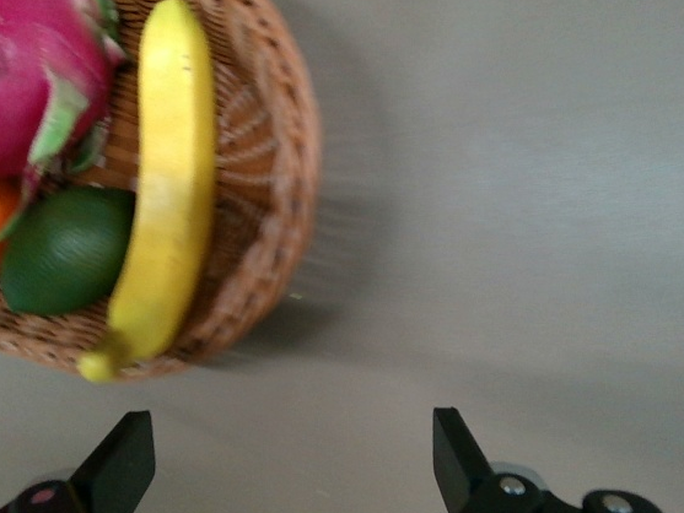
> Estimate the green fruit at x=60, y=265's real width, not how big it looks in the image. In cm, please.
6.3 cm
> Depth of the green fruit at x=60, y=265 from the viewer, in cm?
25.0 cm
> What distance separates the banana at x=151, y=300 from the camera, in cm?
24.3 cm
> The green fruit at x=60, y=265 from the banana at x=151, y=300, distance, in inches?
2.1 in
